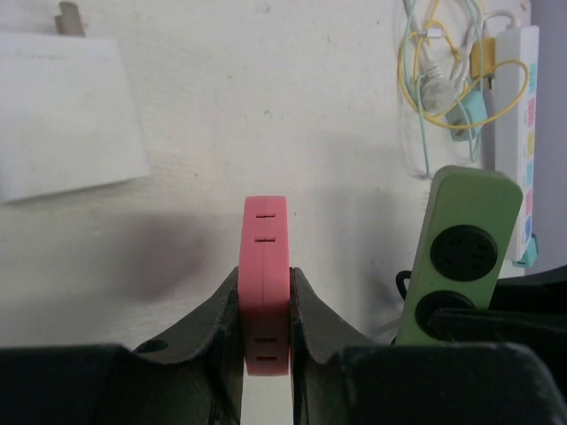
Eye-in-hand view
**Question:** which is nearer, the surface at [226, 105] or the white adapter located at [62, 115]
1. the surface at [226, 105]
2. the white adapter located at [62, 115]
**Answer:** 2

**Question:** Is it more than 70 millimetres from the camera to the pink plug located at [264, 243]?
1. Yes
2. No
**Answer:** 1

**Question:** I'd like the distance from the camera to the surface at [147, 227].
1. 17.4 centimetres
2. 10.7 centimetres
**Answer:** 1

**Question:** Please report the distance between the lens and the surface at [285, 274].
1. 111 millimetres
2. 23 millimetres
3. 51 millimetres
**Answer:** 1

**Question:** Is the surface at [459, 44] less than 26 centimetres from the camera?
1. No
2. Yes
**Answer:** 1

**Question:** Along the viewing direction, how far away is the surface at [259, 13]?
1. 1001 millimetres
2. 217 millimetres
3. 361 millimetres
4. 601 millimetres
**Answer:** 2

